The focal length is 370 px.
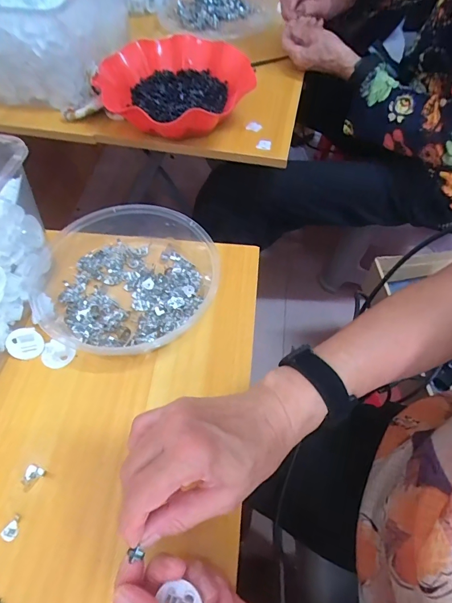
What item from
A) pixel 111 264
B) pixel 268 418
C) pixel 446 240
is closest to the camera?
pixel 268 418

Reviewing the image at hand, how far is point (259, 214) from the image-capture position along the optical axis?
2.297 ft

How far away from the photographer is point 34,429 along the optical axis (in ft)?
1.107

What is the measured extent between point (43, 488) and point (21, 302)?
0.599ft

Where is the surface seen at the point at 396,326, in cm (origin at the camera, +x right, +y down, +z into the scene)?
(13.2, 1.9, 29.0)

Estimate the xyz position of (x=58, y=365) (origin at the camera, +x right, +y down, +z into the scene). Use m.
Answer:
(-0.165, 0.063, 0.371)

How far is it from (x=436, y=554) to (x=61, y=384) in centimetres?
32.7

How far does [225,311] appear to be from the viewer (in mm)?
404

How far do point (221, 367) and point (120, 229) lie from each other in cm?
21.5

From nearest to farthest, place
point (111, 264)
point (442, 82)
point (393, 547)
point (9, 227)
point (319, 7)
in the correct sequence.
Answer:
point (393, 547) < point (9, 227) < point (111, 264) < point (442, 82) < point (319, 7)

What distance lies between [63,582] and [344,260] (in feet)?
3.080

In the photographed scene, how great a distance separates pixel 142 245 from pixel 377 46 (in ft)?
1.665

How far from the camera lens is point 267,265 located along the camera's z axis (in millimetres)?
1131

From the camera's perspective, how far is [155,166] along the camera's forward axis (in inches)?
33.97

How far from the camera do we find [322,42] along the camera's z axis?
1.973ft

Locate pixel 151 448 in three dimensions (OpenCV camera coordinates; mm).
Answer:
(-47, 93, 237)

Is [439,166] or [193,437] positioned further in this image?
[439,166]

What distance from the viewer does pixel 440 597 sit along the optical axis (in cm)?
23.0

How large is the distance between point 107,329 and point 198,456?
208 millimetres

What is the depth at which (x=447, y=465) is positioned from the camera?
0.933 ft

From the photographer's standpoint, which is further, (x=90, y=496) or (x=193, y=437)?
(x=90, y=496)

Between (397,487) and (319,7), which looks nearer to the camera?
(397,487)

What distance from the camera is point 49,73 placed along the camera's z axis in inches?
21.94
